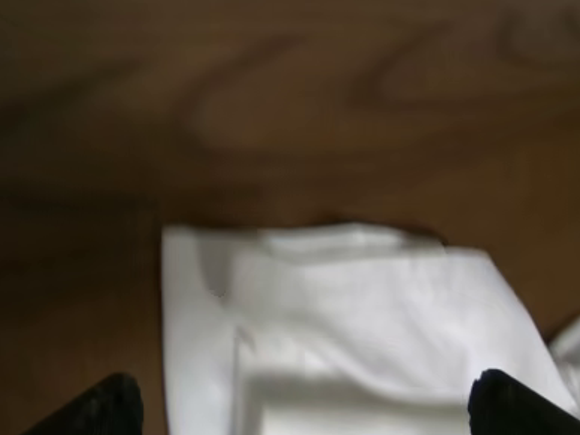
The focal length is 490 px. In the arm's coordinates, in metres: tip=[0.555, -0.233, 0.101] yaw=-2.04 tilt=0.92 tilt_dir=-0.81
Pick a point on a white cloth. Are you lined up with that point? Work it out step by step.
White cloth: at (340, 323)
Where the gripper would land if lowered straight down: (196, 409)
Offset right in the image ≈ 0.054 m
Offset up in the image ≈ 0.034 m
Image right, in the arm's axes = (cos(yaw), sin(yaw)) = (cos(-2.04), sin(-2.04)) = (-0.452, -0.892)
Image up, in the arm's axes = (-sin(yaw), cos(yaw)) = (0.892, -0.452)
Move = offset right × image right + offset up × image up = 0.054 × (-0.452, -0.892) + 0.034 × (0.892, -0.452) = (0.006, -0.064) m
Target = tip + move = (0.555, -0.233) + (0.006, -0.064) = (0.561, -0.297) m
Length of the move = √(0.006² + (-0.064)²) = 0.064 m
Lined up (within 0.02 m)? 0.064 ≥ 0.02, so no
